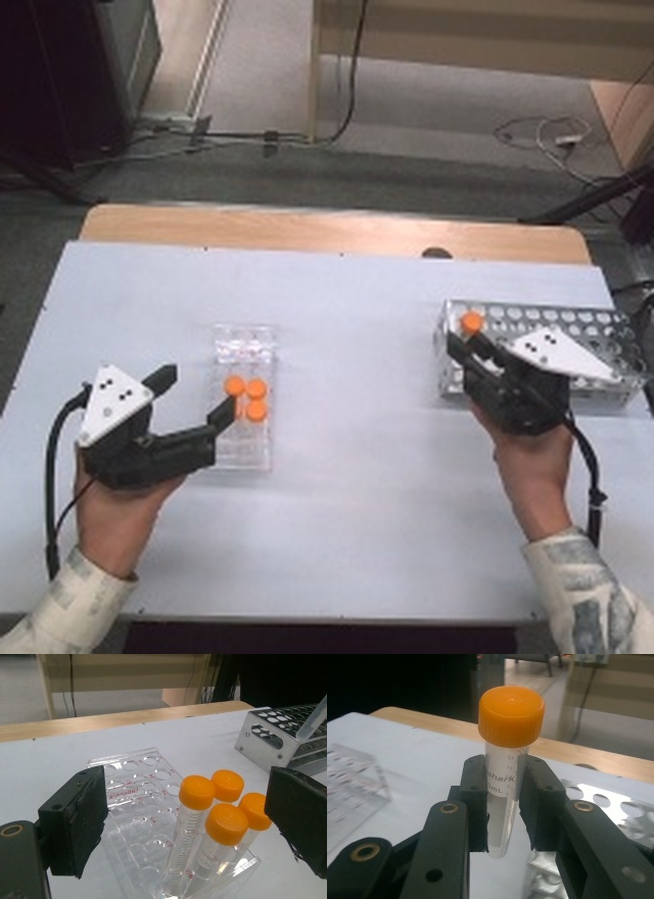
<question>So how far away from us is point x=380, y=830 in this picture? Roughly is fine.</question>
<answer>approx. 11in</answer>
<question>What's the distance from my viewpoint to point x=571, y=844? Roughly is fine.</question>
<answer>approx. 3in</answer>
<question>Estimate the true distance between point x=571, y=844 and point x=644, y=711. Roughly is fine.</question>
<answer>approx. 60in</answer>
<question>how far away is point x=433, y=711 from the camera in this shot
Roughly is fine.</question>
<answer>approx. 57in</answer>
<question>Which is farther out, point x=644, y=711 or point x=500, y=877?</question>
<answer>point x=644, y=711</answer>
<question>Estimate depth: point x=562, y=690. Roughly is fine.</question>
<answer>approx. 107in</answer>
